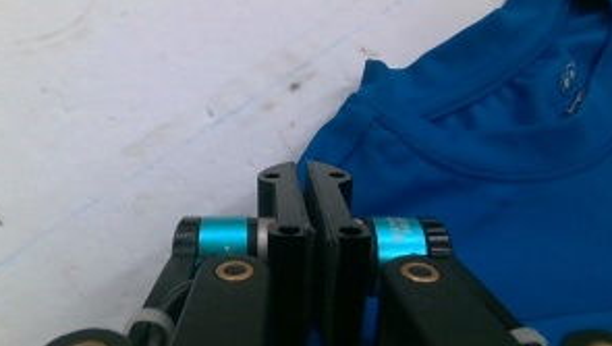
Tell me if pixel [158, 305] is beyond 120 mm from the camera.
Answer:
No.
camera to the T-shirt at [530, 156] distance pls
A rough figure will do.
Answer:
146 mm.
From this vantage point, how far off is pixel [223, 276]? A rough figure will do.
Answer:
70 mm.
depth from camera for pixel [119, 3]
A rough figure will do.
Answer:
157 mm.
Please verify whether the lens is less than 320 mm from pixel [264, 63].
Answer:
Yes.
